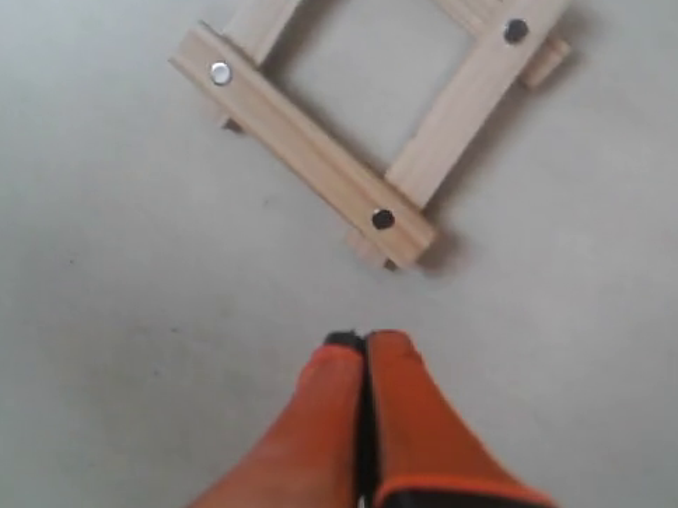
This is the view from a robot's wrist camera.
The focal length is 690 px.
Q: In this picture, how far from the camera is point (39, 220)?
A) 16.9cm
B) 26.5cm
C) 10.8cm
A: B
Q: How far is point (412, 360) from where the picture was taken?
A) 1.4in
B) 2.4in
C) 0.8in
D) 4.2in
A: D
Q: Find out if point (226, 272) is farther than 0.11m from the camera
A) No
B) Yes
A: B
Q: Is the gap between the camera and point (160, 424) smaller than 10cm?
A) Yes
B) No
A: B
